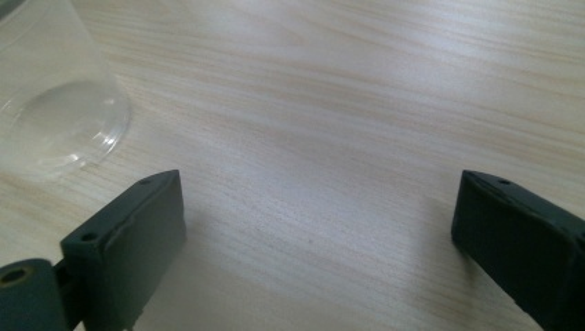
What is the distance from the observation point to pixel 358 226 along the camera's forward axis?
113mm

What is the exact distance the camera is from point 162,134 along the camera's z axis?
134mm

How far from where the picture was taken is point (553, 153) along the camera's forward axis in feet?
0.413

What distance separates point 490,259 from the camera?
7.9 cm

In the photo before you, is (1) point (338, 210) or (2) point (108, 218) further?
(1) point (338, 210)

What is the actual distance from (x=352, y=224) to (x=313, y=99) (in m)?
0.061

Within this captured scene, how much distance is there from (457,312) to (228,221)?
0.086 metres

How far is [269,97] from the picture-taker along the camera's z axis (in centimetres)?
14.1

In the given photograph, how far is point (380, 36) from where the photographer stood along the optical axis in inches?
6.27

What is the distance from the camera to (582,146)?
0.127m

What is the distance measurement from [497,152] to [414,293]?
7.1 cm

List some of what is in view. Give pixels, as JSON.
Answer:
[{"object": "clear cup", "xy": [54, 104]}]

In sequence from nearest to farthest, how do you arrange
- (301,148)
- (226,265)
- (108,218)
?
(108,218) → (226,265) → (301,148)

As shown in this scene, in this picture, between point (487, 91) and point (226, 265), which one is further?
point (487, 91)

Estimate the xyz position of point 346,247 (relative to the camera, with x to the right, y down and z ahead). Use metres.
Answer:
(0.020, 0.030, 0.110)

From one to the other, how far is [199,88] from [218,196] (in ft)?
0.187

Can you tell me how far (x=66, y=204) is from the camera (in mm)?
120

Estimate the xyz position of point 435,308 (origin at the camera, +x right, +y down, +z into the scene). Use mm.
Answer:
(48, 48, 100)
